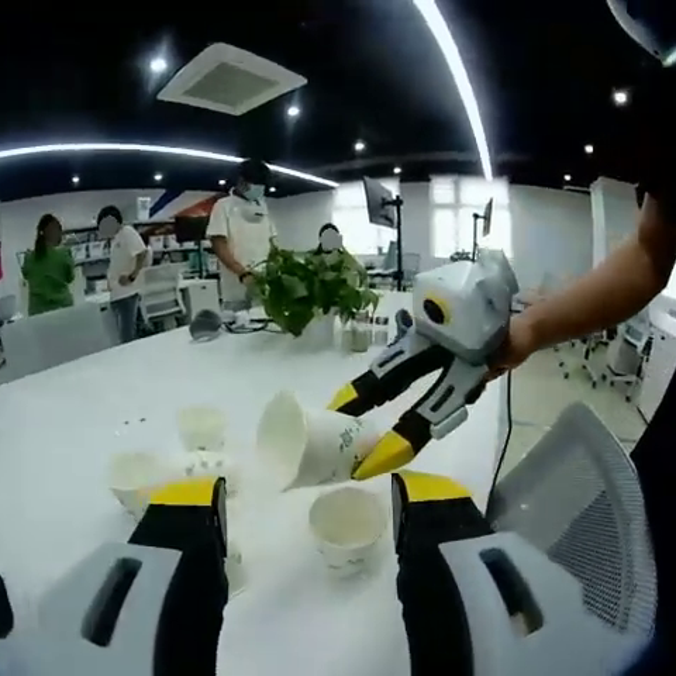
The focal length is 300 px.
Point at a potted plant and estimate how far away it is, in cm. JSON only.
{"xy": [307, 289], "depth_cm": 82.4}
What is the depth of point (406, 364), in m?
0.258
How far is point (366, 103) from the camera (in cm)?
280.1
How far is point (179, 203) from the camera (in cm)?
542.2
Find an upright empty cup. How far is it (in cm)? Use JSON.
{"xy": [345, 524], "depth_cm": 23.1}
